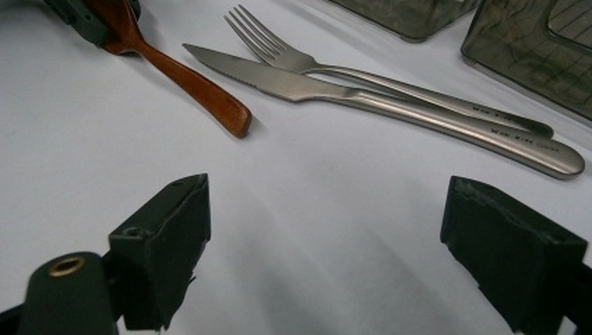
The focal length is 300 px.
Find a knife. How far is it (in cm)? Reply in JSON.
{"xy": [536, 151], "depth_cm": 13.7}
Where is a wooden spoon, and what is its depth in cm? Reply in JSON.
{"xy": [210, 95], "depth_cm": 17.4}
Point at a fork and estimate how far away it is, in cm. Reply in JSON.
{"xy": [277, 52], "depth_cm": 20.2}
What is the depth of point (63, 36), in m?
0.24
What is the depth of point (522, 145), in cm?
13.9
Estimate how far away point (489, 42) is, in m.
0.17
